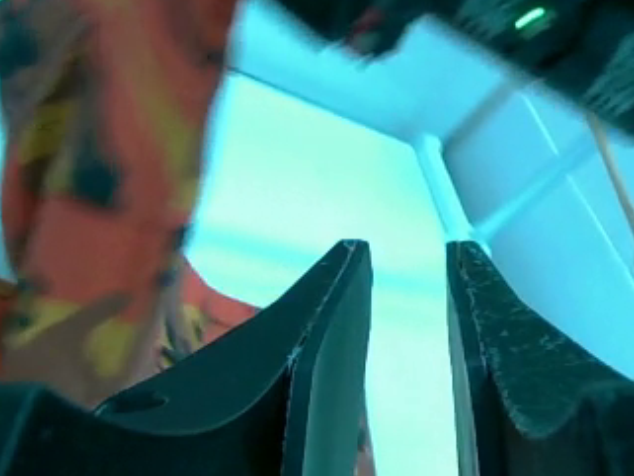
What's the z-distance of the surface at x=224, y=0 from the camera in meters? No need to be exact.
0.30 m

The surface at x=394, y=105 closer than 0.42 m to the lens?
No

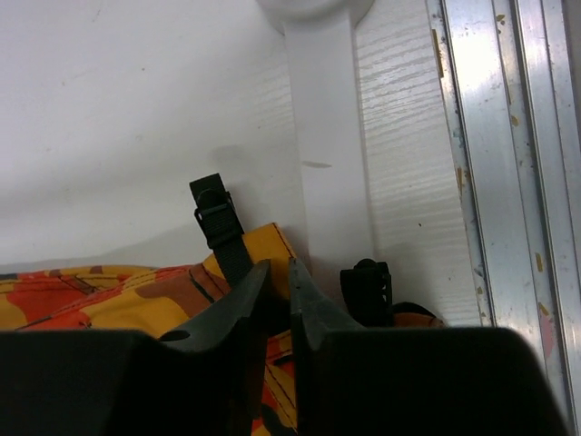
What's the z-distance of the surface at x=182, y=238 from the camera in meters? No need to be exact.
0.21 m

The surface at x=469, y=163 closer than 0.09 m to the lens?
No

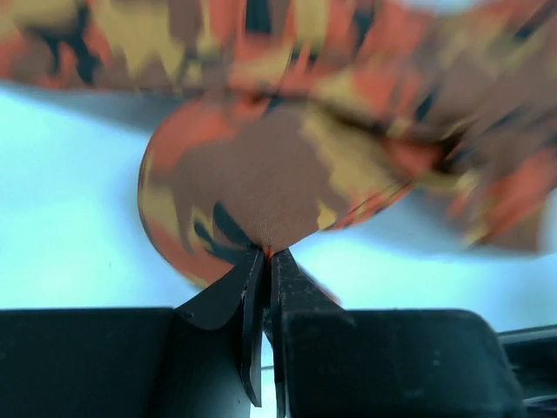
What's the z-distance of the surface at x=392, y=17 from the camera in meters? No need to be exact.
0.36 m

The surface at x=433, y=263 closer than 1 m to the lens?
Yes

